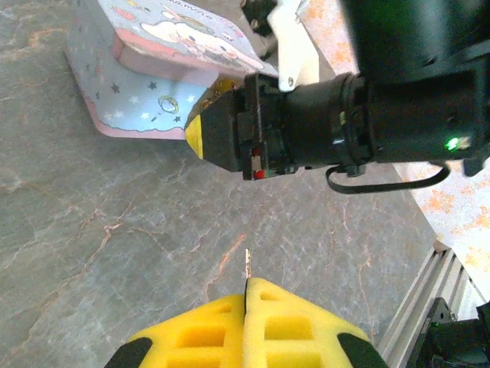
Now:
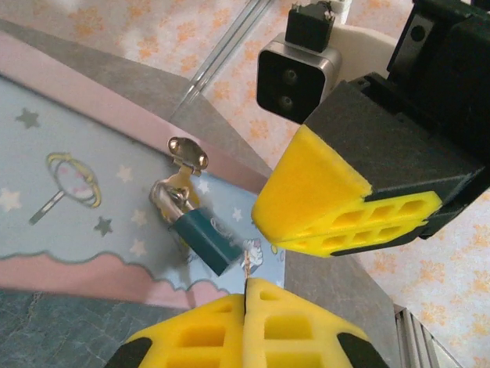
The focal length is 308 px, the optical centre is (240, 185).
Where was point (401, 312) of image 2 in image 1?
[444, 250]
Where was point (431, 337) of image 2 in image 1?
[469, 279]
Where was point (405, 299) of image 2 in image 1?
[452, 240]
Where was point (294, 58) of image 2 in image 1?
out of view
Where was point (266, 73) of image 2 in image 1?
moved
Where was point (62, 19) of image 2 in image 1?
out of view
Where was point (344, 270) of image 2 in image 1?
[391, 193]
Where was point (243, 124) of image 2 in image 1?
[330, 46]
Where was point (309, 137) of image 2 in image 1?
moved
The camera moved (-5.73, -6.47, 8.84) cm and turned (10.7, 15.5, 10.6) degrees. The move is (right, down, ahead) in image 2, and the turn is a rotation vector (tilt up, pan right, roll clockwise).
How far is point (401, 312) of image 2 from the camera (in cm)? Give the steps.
In image 1: (444, 250)
Lens distortion: small
With the camera's turn undone = (444, 250) rotated by (-10.7, -15.5, -10.6) degrees = (359, 271)
Parallax in x = 359 - 401 = -42 px
Pixels from centre = 359 - 240 = 119 px
Depth = (focal length * move right - pixels from centre * move ahead) / parallax = (308 * (-5.73) - 119 * 8.84) / (-42) = (-1764.84 - 1051.96) / (-42) = -2816.8 / (-42) = 67.1 cm
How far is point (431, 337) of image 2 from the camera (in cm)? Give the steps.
In image 1: (469, 279)
Lens distortion: small
With the camera's turn undone = (469, 279) rotated by (-10.7, -15.5, -10.6) degrees = (385, 292)
Parallax in x = 385 - 431 = -46 px
Pixels from centre = 385 - 240 = 145 px
Depth = (focal length * move right - pixels from centre * move ahead) / parallax = (308 * (-5.73) - 145 * 8.84) / (-46) = (-1764.84 - 1281.8) / (-46) = -3046.64 / (-46) = 66.2 cm
